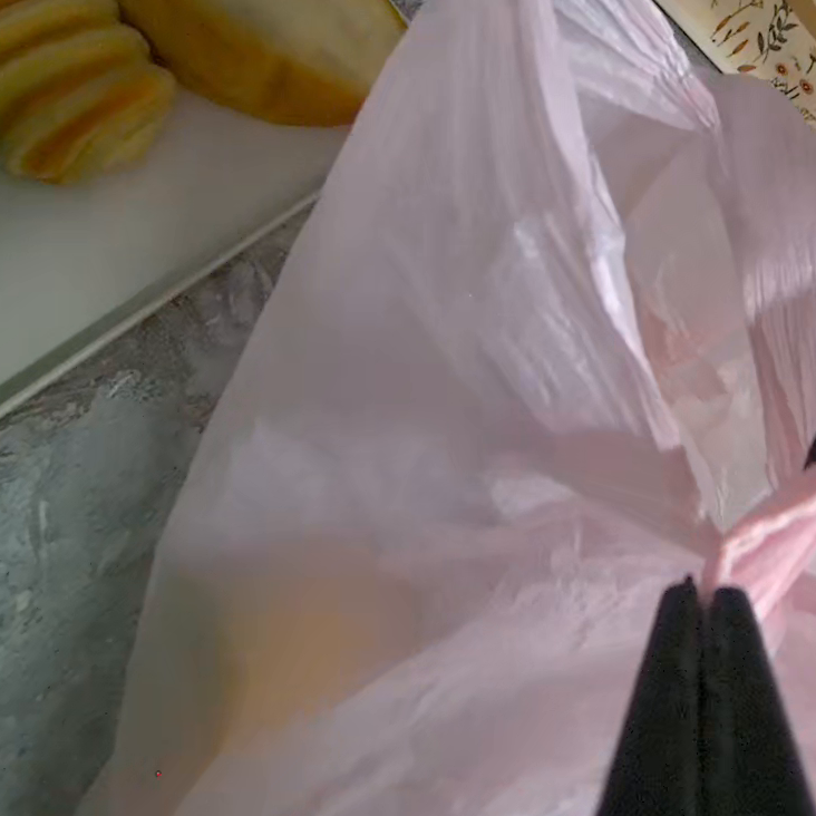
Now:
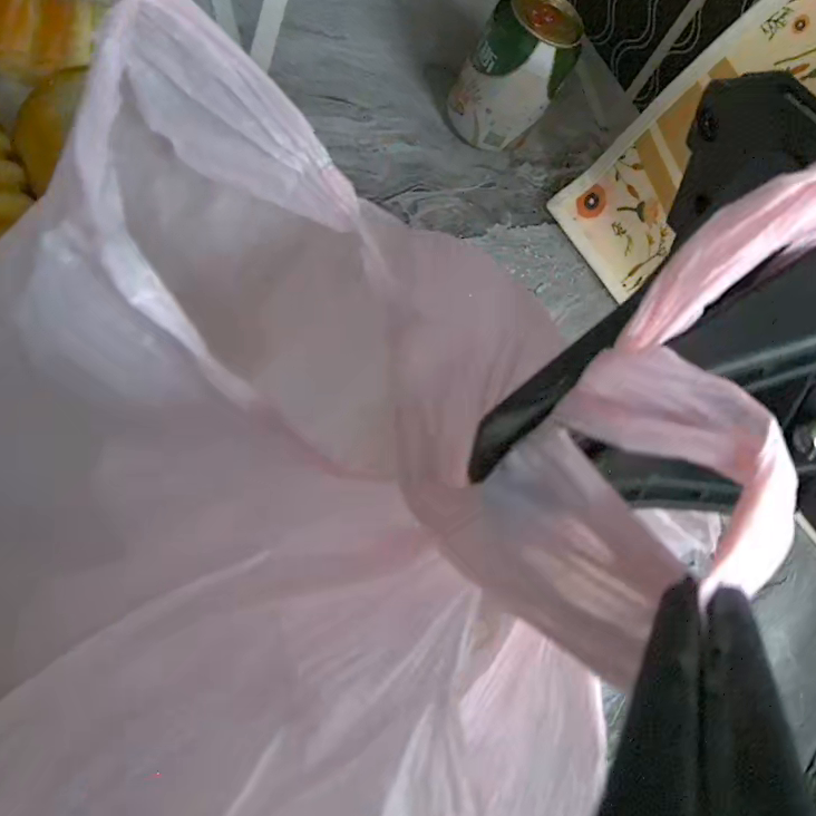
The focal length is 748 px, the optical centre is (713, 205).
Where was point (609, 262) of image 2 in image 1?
[696, 18]
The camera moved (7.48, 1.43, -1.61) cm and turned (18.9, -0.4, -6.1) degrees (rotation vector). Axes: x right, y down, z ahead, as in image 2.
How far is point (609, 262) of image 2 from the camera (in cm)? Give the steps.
Match in image 1: (696, 18)
Lens distortion: small, but non-square pixels can throw off triangulation
Estimated depth ≈ 57.0 cm
